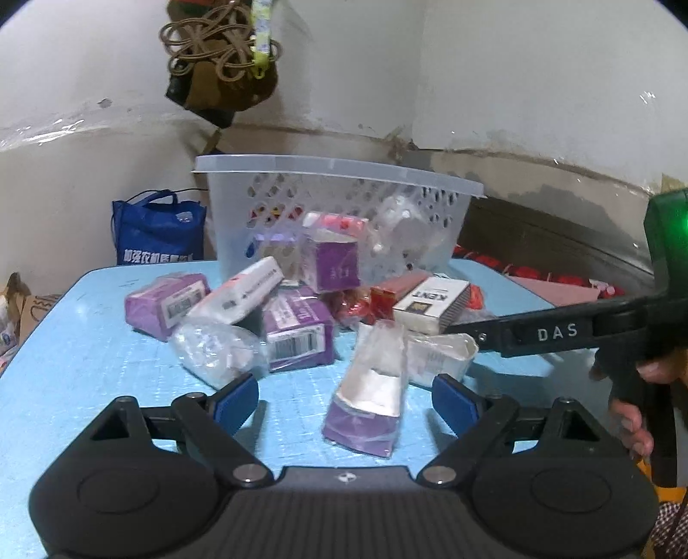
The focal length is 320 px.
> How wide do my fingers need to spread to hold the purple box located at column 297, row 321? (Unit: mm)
About 43 millimeters, judging by the image.
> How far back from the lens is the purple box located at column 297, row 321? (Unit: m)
0.197 meters from the camera.
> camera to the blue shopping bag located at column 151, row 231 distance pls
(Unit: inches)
Around 27.0 inches.
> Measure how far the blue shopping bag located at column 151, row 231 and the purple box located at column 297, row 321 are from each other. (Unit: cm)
Approximately 69.4 centimeters.
